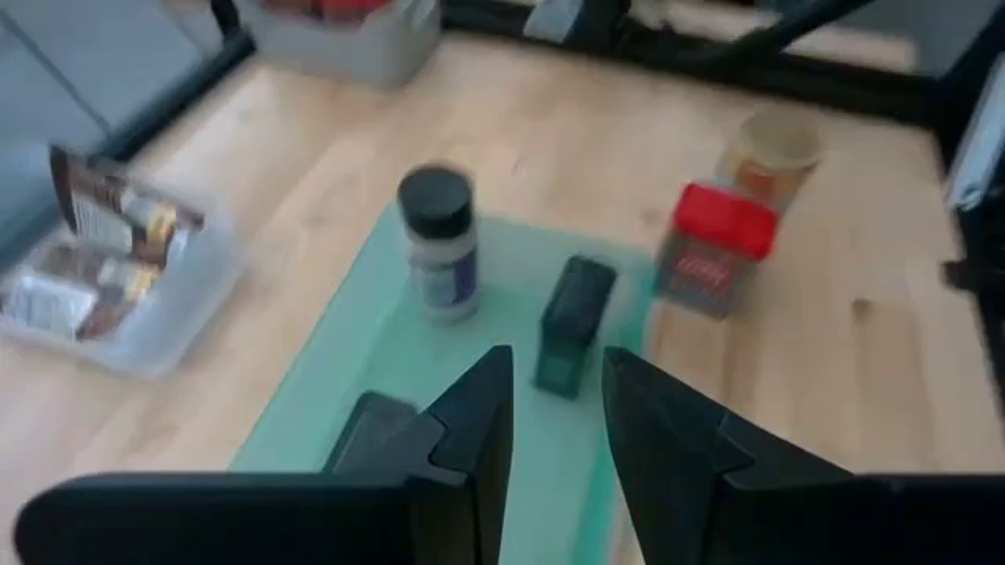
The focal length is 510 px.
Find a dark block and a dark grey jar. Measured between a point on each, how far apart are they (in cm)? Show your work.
Dark block: at (573, 320), depth ≈ 28.2 cm
Dark grey jar: at (437, 236), depth ≈ 29.6 cm
Offset across the image ≈ 9.1 cm
Depth offset = 29.6 - 28.2 = 1.4 cm
Straight-line distance = √(offset across the image² + depth offset²) = √(9.1² + 1.4²) = 9.2 cm
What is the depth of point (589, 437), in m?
0.33
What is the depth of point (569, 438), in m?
0.33
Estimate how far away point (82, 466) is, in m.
0.31
